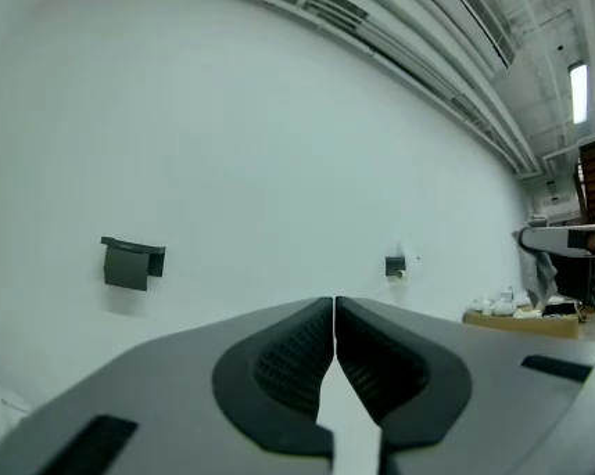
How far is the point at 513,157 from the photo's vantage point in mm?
2346

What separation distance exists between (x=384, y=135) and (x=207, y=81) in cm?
110.8

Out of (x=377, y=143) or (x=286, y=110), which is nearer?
(x=286, y=110)

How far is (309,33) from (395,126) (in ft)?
3.034

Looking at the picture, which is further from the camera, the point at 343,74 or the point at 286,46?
the point at 343,74

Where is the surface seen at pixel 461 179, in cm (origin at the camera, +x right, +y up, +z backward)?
(157.1, 51.2, -158.9)

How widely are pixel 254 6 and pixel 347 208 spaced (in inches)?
57.76

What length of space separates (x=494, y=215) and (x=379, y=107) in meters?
2.088

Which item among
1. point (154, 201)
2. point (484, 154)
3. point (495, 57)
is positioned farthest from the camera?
point (484, 154)

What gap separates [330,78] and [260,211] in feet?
3.168

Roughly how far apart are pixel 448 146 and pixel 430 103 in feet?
1.610

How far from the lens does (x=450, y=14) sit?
71.7 cm

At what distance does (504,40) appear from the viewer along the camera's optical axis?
2.408 feet

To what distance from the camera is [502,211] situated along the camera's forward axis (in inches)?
81.54

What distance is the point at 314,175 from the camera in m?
0.979

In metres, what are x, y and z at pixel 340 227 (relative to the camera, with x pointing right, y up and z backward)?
(0.209, 0.045, -1.016)

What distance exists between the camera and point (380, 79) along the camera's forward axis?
1.256 meters

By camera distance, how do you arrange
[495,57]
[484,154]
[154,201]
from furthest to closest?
[484,154]
[495,57]
[154,201]

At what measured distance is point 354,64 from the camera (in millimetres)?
1160

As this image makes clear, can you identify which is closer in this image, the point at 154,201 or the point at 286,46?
the point at 154,201

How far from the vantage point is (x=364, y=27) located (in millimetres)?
999

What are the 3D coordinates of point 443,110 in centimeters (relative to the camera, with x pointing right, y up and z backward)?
(154.4, 133.4, -162.8)

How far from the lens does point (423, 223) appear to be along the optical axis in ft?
4.190
